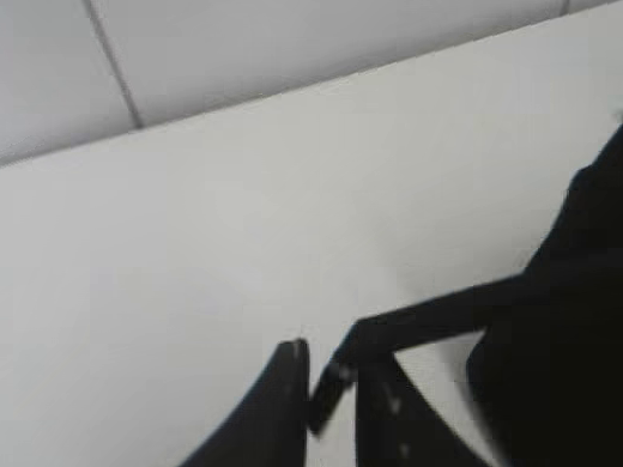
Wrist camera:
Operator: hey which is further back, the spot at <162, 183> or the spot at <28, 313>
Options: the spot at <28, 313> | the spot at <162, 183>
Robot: the spot at <162, 183>
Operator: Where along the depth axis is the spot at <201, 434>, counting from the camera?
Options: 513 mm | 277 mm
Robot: 277 mm
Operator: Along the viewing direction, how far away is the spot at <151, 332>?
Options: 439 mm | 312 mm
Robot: 312 mm
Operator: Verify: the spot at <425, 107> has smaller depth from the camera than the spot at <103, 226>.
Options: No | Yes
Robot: No
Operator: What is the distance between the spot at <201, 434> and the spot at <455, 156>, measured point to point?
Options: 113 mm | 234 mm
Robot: 234 mm
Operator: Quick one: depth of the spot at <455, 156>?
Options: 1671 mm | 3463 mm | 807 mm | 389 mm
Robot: 389 mm
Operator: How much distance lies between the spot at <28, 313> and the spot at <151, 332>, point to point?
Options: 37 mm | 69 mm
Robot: 69 mm
